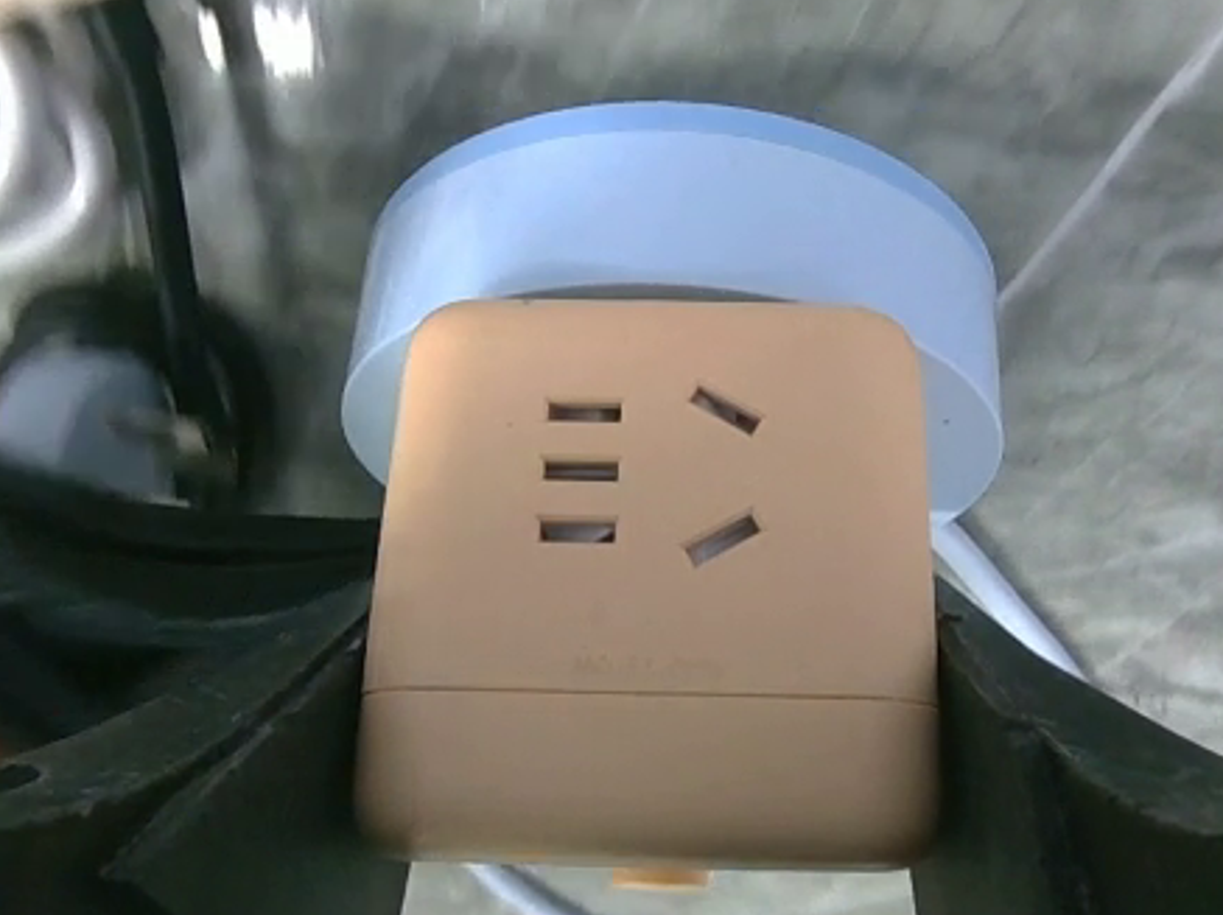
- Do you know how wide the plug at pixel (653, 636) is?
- I'd put it at 54 millimetres.
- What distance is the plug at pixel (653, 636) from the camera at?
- Its depth is about 102 millimetres.
